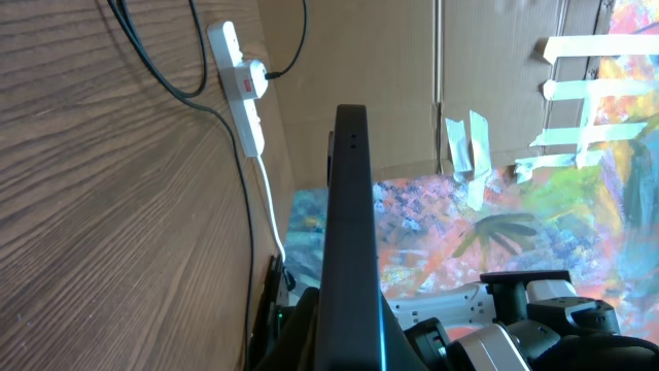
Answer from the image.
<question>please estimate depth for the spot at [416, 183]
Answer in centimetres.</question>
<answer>It's roughly 106.0 centimetres from the lens.</answer>
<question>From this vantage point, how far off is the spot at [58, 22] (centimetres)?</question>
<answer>The spot at [58, 22] sits about 20.7 centimetres away.</answer>
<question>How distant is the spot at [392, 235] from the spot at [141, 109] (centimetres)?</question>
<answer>That's roughly 97.4 centimetres.</answer>
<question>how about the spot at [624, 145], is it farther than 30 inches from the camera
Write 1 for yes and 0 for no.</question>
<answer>1</answer>
